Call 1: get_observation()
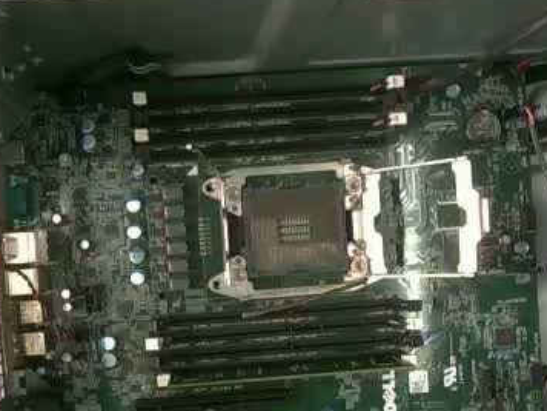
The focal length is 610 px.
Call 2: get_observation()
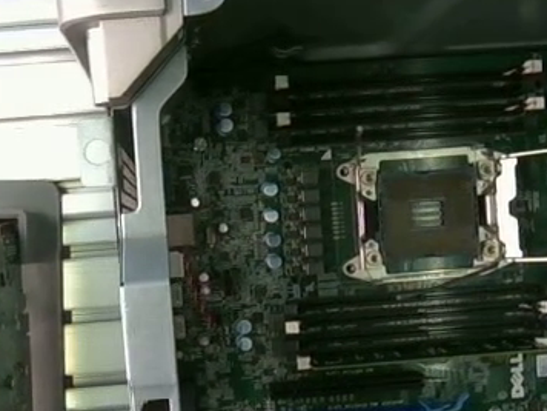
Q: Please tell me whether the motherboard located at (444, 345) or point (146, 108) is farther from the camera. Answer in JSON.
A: {"result": "motherboard located at (444, 345)"}
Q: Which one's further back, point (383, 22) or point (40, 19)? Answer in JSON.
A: {"result": "point (40, 19)"}
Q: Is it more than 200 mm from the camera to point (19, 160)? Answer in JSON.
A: {"result": true}
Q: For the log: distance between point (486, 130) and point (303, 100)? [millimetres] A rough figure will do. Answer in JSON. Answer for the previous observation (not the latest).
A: {"result_mm": 107}
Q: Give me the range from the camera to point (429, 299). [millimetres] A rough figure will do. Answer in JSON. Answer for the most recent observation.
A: {"result_mm": 364}
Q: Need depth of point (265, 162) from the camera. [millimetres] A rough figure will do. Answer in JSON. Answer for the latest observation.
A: {"result_mm": 355}
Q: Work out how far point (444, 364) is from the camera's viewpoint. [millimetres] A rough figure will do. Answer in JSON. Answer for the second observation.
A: {"result_mm": 365}
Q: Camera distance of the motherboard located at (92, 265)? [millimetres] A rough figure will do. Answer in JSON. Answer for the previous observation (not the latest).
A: {"result_mm": 337}
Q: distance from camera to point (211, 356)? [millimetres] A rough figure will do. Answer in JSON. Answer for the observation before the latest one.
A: {"result_mm": 342}
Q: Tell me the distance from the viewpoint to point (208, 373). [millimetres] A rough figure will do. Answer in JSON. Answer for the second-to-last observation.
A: {"result_mm": 341}
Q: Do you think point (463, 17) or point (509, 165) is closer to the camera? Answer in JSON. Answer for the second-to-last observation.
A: {"result": "point (463, 17)"}
